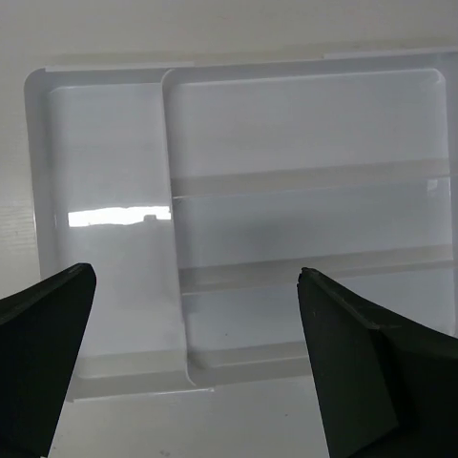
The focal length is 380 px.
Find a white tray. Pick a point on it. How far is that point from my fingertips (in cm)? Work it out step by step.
Where the fingertips would meet: at (192, 274), depth ~ 14.9 cm
White tray: at (338, 166), depth ~ 34.4 cm
Forward = object depth - fingertip depth = 34.4 - 14.9 = 19.5 cm
Right of the fingertips ~ 12.6 cm
Down from the fingertips ~ -7.7 cm
Straight-line distance = sqrt(forward**2 + right**2 + down**2) = sqrt(19.5**2 + 12.6**2 + (-7.7)**2) = 24.5 cm
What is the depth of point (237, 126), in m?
0.336
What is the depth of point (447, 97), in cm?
34.3
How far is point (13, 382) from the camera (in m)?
0.090
